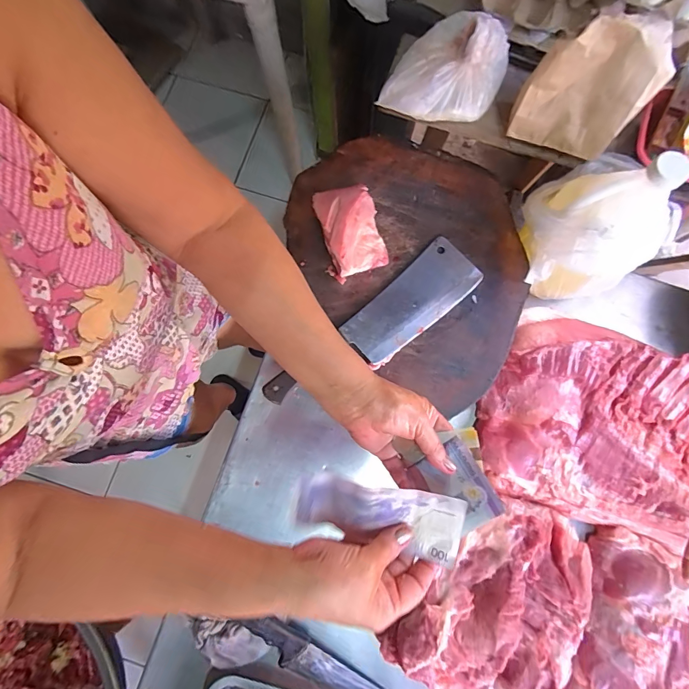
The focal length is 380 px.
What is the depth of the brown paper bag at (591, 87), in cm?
48.3
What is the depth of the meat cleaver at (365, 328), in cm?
55.7
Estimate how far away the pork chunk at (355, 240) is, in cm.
56.1
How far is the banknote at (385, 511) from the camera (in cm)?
34.9
